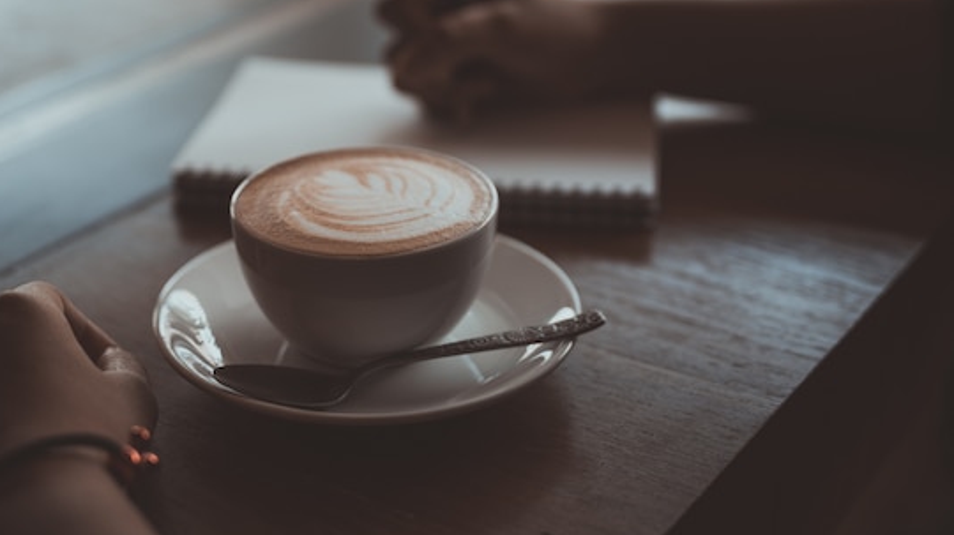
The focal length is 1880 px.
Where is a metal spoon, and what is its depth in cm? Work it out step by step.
Position in the image: (345, 380)
Opposite edges: (221, 384), (603, 324)
Size in the image = √((603 − 221)² + (384 − 324)²) = 387 px
Actual size ≈ 13.1 cm
Depth = focal length × actual size ÷ size in the image = 1880 × 13.1 ÷ 387 = 63.6 cm
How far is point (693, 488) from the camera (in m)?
0.617
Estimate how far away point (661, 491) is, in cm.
61.6
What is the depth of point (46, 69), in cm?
98.9
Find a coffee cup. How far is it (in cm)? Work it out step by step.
Position in the image: (363, 246)
Opposite edges: (239, 260), (493, 235)
Size in the image = √((493 − 239)² + (260 − 235)²) = 255 px
Actual size ≈ 8.8 cm
Depth = focal length × actual size ÷ size in the image = 1880 × 8.8 ÷ 255 = 64.9 cm
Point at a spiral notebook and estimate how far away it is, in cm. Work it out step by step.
Position in the image: (373, 112)
Opposite edges: (204, 119), (656, 168)
Size in the image = √((656 − 204)² + (168 − 119)²) = 455 px
Actual size ≈ 20.8 cm
Depth = focal length × actual size ÷ size in the image = 1880 × 20.8 ÷ 455 = 85.9 cm
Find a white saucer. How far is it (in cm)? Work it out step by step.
Position in the image: (387, 396)
Opposite edges: (158, 336), (571, 343)
Size in the image = √((571 − 158)² + (343 − 336)²) = 413 px
Actual size ≈ 14.9 cm
Depth = focal length × actual size ÷ size in the image = 1880 × 14.9 ÷ 413 = 67.8 cm
